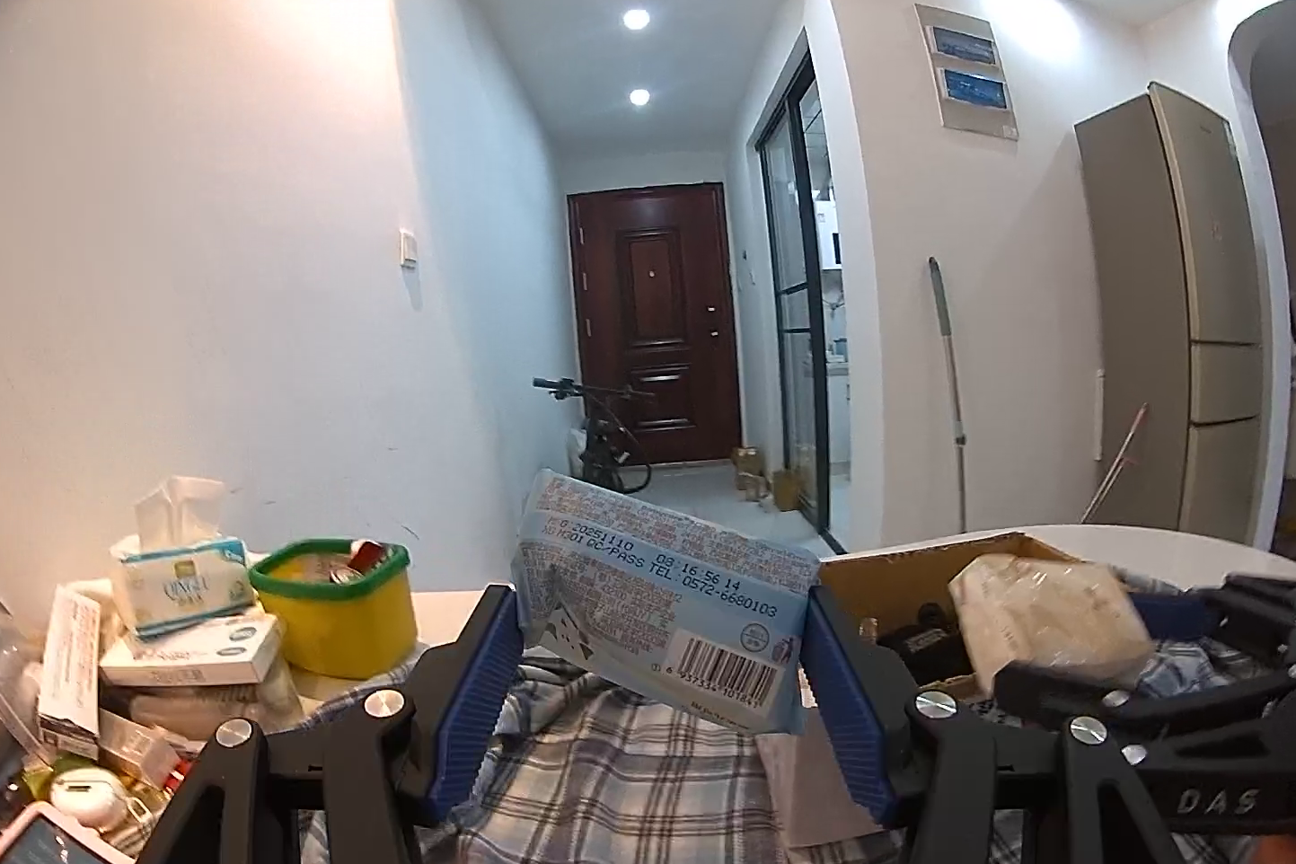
Question: What width must the gripper clear to close on the pale blue tissue pack?
Answer: 38 mm

Question: how far away is the pale blue tissue pack located at (660, 618) from the yellow tub located at (337, 609)
Answer: 352 mm

